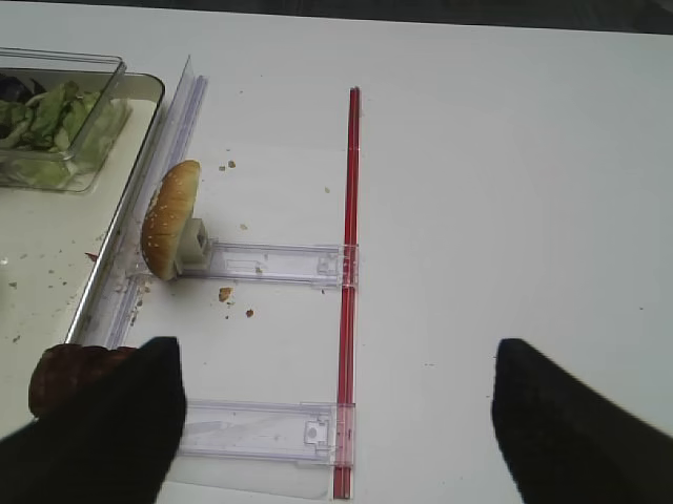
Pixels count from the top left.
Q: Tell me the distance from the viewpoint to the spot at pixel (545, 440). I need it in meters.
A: 0.094 m
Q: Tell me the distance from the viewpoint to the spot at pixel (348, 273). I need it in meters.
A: 0.408 m
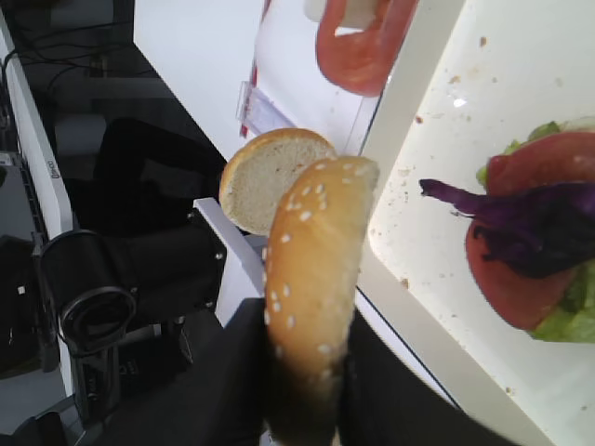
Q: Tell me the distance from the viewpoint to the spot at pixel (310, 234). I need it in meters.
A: 0.082 m
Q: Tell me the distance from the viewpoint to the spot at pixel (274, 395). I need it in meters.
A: 0.075 m
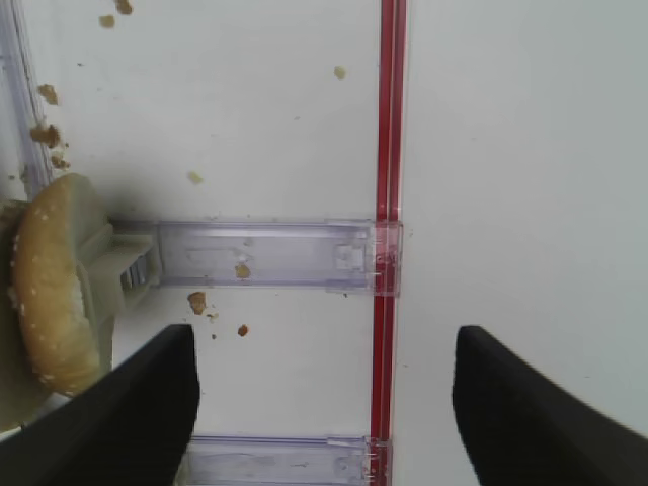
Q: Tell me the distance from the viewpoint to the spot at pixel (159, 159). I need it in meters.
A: 0.229 m
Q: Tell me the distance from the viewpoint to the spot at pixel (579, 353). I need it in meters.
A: 0.254 m
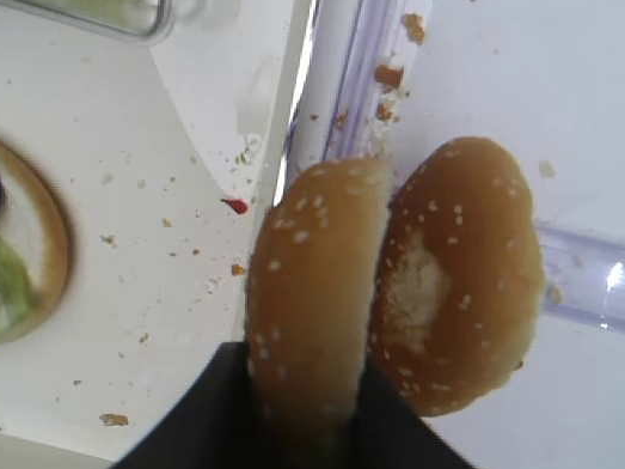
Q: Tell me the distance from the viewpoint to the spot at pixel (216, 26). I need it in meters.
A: 0.209 m
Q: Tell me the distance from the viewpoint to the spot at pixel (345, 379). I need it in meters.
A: 0.086 m
